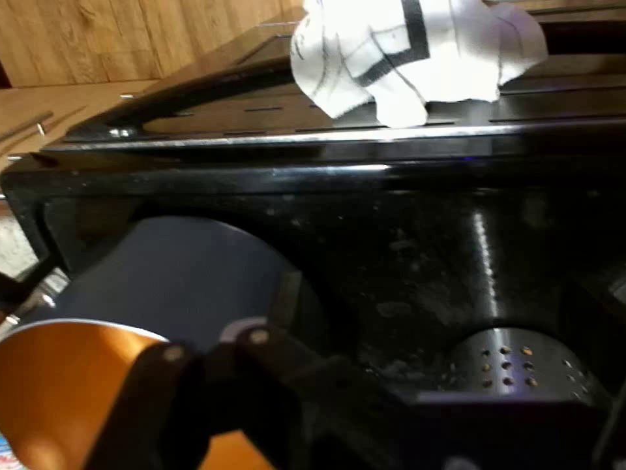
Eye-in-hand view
Answer this for the image: the spot at pixel (166,31) closer to the camera than the spot at pixel (611,63)? No.
Answer this for the image: the spot at pixel (44,62) closer to the camera than the spot at pixel (349,194)? No.
Between the spot at pixel (611,63) and the spot at pixel (149,57), what's the distance? Answer in metres. 1.14
What's the camera depth reading for the spot at pixel (197,47)? Answer in metres. 1.24
The spot at pixel (149,57) is how far from the camera? Answer in metres. 1.27
Does the spot at pixel (104,82) fall at a range of less than 1 metre from the camera? No.
